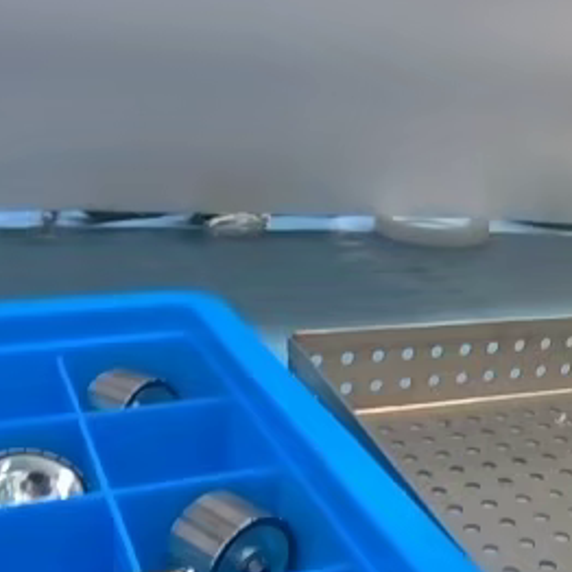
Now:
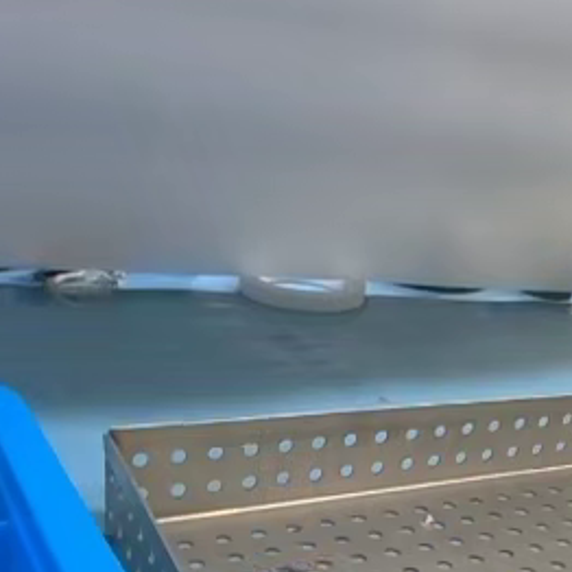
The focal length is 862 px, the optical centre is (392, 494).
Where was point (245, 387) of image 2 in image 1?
[389, 311]
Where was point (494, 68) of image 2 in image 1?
out of view
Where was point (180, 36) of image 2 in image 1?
out of view
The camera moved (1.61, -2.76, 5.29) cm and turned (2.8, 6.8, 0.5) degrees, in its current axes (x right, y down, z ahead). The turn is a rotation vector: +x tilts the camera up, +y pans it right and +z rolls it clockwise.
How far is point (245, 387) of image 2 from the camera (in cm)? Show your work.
Same point in image 1: (389, 311)
Lens distortion: small
Corrected for the turn = (389, 311) rotated by (-2.8, -6.8, -0.5) degrees = (285, 354)
Disparity in x = 285 - 245 = 40 px
Pixels from centre = 285 - 392 = -107 px
Depth = (focal length * move right - pixels from centre * move ahead) / disparity = (862 * 1.61 - (-107) * 5.29) / 40 = (1387.82 - (-566.03)) / 40 = 1953.85 / 40 = 48.8 cm
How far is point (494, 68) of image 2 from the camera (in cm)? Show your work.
Same point in image 1: out of view, so can't triangulate
Estimated depth ~ 67.0 cm
